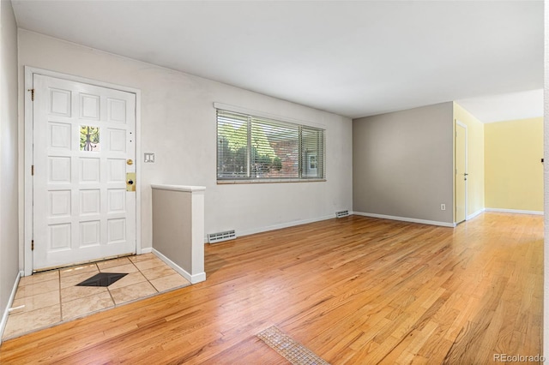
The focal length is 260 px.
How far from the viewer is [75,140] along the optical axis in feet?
9.68

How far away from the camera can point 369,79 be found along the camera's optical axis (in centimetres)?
399

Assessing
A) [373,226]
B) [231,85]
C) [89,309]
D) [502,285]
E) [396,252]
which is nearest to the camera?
[89,309]

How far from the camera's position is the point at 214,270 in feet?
9.41

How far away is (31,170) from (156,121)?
1445mm

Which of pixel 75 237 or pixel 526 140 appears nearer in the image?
pixel 75 237

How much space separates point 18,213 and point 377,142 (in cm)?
651

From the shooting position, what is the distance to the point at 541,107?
5.54 m

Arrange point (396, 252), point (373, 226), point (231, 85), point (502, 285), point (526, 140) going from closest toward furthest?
1. point (502, 285)
2. point (396, 252)
3. point (231, 85)
4. point (373, 226)
5. point (526, 140)

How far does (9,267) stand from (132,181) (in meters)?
1.46

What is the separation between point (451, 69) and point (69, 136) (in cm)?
499

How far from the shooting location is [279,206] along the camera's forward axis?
507 centimetres

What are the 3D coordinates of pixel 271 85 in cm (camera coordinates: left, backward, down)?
(5, -426, -162)

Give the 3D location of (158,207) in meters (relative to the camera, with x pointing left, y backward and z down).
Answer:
(1.50, -3.29, 0.33)

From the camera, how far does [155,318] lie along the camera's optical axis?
6.24ft

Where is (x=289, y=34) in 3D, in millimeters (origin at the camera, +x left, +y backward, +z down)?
(-160, -2727, -1576)

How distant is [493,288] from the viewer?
93.8 inches

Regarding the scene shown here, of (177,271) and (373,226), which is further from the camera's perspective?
(373,226)

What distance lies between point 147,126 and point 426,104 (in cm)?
542

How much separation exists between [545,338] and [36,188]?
3.92 metres

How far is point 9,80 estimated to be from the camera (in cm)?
217

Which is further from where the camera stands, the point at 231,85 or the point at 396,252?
the point at 231,85

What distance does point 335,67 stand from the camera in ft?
11.7
